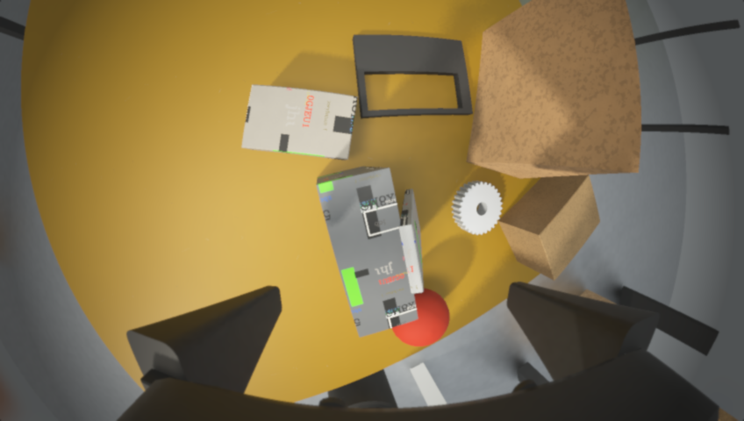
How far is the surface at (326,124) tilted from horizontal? 0 degrees
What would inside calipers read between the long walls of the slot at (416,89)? 4 cm
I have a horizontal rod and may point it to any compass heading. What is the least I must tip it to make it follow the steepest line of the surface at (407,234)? 20 degrees
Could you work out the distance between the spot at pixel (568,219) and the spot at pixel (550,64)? 15 cm
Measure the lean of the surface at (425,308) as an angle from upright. 40 degrees
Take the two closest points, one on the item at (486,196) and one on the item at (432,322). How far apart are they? 7 cm
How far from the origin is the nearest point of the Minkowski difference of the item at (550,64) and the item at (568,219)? 2 cm
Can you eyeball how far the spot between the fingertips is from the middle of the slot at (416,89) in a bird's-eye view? 14 cm
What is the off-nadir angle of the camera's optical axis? 15 degrees
